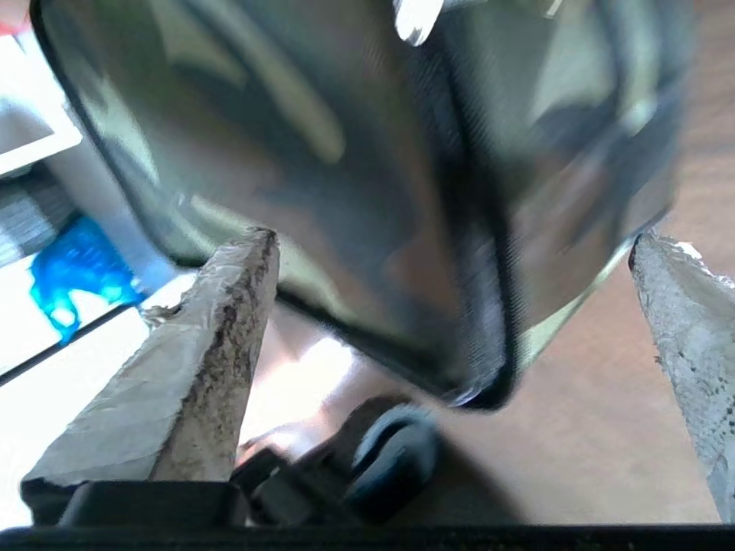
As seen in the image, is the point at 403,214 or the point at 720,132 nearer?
the point at 403,214

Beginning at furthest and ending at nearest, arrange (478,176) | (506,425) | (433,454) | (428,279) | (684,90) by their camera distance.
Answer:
(433,454), (506,425), (684,90), (428,279), (478,176)

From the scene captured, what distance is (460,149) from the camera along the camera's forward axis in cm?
14.6

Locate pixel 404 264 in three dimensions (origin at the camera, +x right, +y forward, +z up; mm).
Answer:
(15, 190, 4)

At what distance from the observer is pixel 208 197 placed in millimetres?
278

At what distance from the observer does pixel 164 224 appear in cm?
34.5

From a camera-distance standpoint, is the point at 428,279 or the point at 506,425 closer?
the point at 428,279

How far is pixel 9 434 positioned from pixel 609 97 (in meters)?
2.081

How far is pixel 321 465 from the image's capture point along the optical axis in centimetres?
65.7

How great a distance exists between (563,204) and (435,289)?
0.204ft

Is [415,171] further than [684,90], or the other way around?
[684,90]

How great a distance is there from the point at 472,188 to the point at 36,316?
1933 mm

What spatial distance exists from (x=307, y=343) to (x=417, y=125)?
74.5cm

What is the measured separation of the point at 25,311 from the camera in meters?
1.702

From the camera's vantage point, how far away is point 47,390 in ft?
5.804

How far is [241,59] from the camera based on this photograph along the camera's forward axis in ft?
0.615

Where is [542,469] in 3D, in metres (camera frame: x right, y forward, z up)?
(0.193, 0.525, -0.214)

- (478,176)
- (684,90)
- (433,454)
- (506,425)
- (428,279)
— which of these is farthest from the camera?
(433,454)

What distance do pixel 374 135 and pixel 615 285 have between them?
23.8 cm

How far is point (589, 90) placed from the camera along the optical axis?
0.569 feet

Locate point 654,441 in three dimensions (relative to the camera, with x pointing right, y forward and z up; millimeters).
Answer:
(231, 373, -134)

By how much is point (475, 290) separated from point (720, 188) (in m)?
0.172

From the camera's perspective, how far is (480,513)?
0.615 meters
